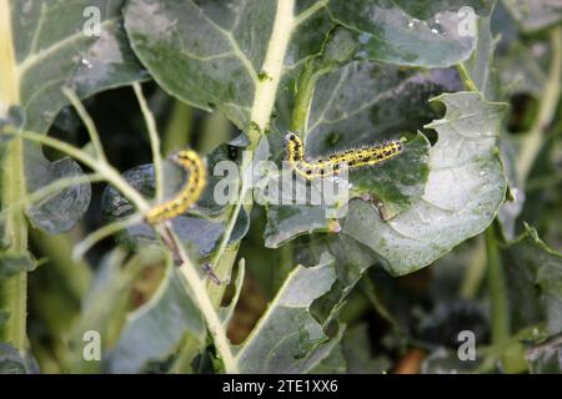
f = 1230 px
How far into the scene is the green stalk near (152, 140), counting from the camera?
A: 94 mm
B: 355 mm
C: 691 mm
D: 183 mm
B
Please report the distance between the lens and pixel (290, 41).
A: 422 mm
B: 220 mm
A
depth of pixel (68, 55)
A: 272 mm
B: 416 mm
B
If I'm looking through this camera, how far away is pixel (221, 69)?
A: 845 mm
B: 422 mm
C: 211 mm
B
